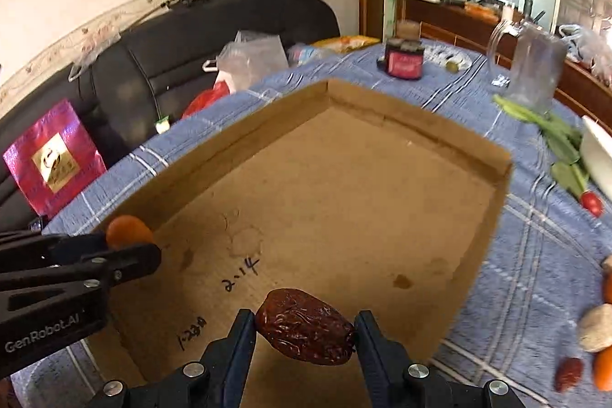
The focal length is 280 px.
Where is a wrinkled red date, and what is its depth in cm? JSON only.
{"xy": [305, 328], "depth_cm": 10.4}
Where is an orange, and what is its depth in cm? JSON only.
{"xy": [125, 230], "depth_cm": 14.4}
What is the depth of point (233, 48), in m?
0.583
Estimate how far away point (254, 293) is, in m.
0.164
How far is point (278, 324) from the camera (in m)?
0.106
